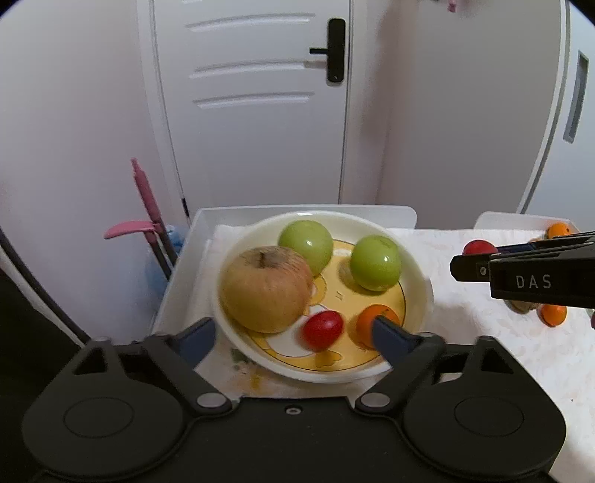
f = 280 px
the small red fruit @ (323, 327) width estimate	1.3 in
